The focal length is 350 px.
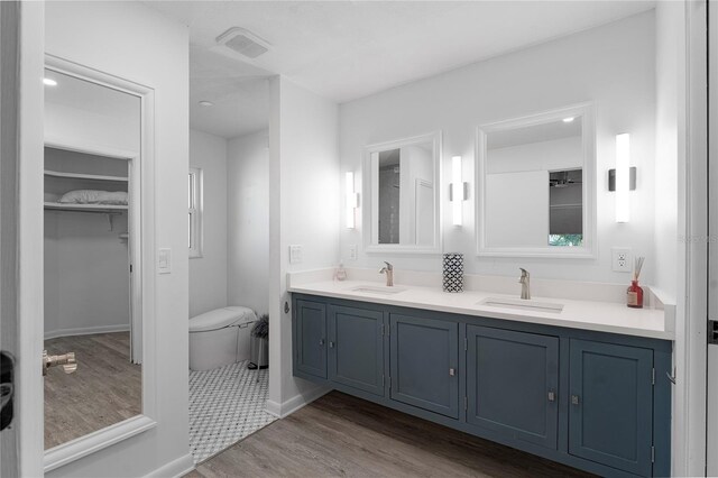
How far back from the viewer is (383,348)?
2156 mm

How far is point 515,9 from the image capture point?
1.84 metres

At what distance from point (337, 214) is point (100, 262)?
1.77 meters

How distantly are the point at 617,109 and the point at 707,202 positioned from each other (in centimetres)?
124

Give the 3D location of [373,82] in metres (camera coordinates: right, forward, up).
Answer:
(0.11, 2.67, 1.21)

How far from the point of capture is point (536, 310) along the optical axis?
1916 millimetres

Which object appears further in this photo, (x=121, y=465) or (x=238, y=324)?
(x=238, y=324)

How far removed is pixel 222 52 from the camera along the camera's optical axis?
2225 mm

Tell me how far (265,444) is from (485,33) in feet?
9.23

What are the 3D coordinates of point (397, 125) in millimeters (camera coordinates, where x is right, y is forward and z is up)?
(309, 2754, 908)

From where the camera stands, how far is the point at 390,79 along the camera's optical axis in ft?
8.59

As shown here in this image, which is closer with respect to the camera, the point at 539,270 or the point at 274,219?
the point at 539,270

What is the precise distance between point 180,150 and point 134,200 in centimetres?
36

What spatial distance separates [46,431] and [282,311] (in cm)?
137

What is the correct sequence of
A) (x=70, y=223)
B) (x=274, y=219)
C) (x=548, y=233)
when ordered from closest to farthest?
1. (x=70, y=223)
2. (x=548, y=233)
3. (x=274, y=219)

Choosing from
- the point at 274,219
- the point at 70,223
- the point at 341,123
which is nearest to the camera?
the point at 70,223

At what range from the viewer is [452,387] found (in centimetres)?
188

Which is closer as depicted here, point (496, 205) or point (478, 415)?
point (478, 415)

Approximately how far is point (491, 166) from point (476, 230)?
446 mm

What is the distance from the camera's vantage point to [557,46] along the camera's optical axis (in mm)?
2096

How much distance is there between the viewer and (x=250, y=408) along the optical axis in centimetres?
256

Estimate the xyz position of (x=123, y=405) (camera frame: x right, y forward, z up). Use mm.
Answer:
(-1160, 1705, -822)

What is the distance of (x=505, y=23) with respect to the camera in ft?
6.39
